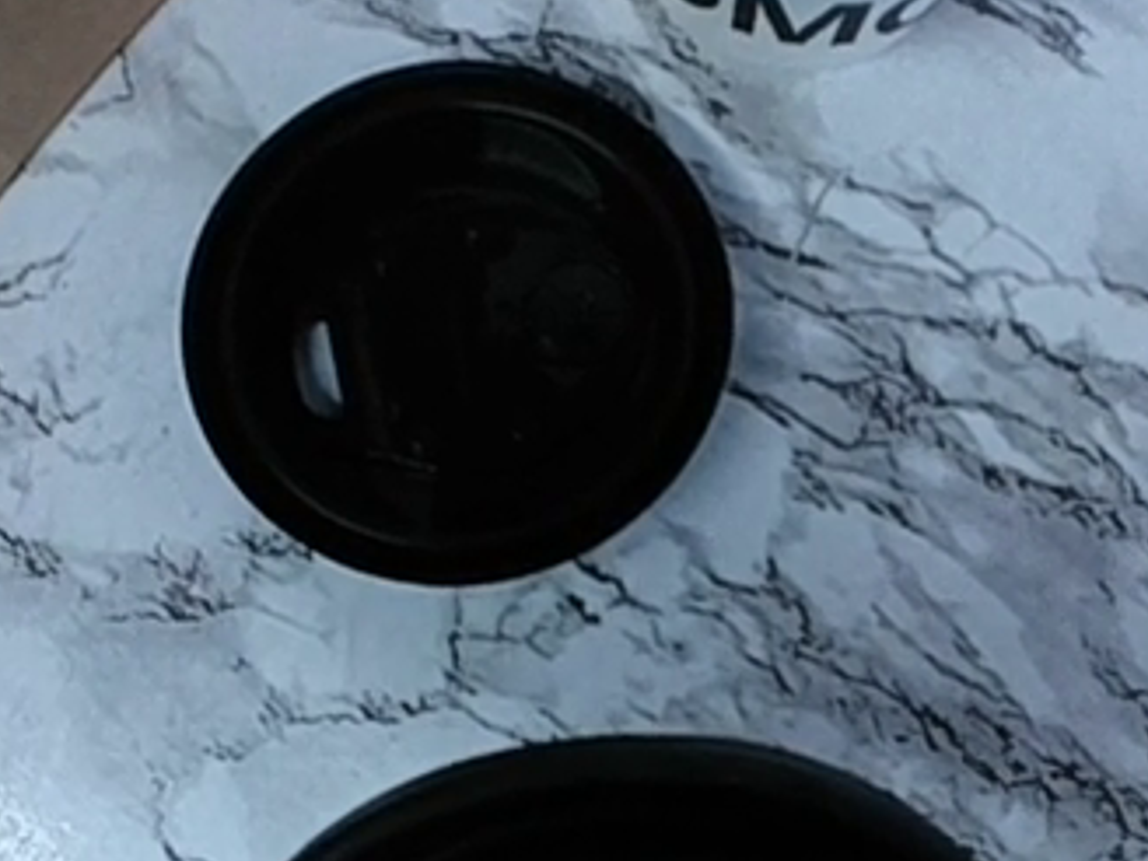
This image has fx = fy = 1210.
Where along the depth axis is the black lid located at (x=463, y=288), counting from the camera (centimetres)? Just the number. 20.3
What's the minimum gripper opening that fits around the black lid located at (x=463, y=288) (centimetres)? Just the number. 9.0
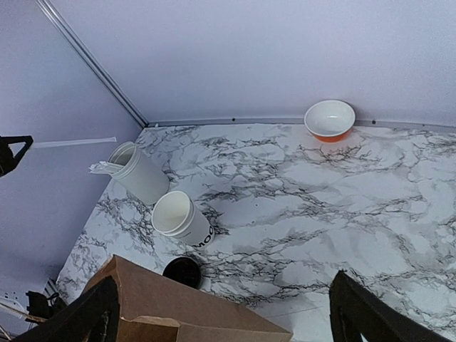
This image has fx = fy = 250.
Where along the depth axis is the cup located at (x=178, y=219), counting from the camera (centimetres)? Just the number. 45.4
What's the minimum gripper opening that fits around the cup located at (x=178, y=219) (centimetres)? Just the number. 7.7
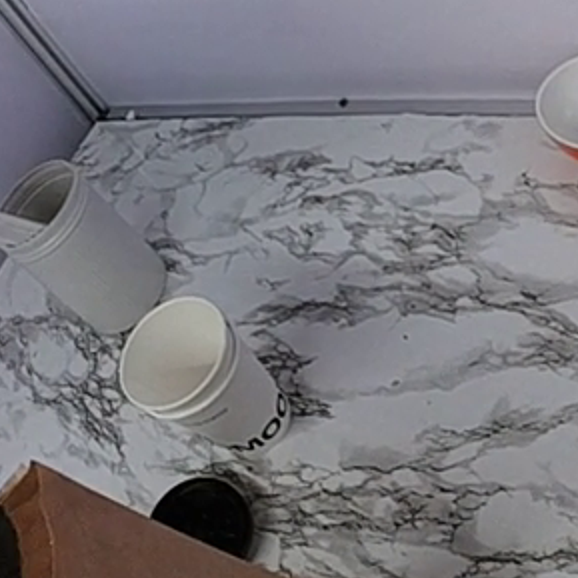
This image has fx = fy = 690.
Where along the depth axis is the black lid, counting from the camera (centimetres)? Just the number. 49.2
